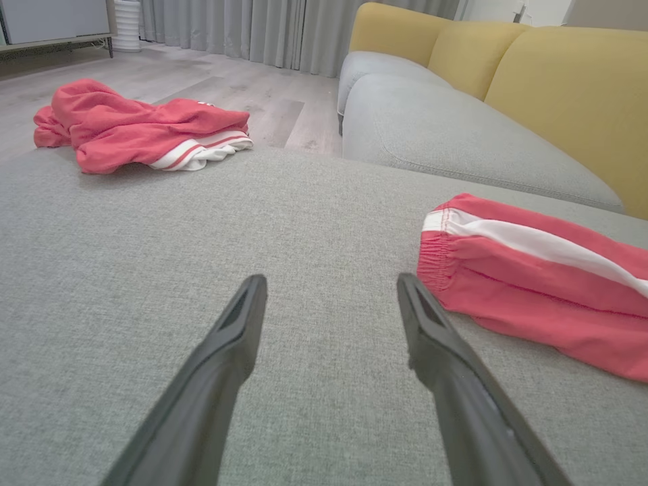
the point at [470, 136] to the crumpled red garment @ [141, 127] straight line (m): 0.65
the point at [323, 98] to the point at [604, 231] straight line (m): 2.39
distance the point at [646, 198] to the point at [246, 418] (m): 0.91
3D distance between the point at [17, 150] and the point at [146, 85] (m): 1.10
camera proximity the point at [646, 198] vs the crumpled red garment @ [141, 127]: crumpled red garment @ [141, 127]
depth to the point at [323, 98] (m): 2.48
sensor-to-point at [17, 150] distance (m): 1.09
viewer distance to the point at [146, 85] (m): 1.99
